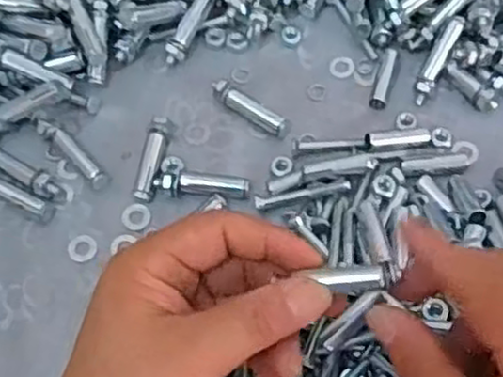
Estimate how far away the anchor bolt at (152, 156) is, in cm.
42.3
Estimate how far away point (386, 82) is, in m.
0.439
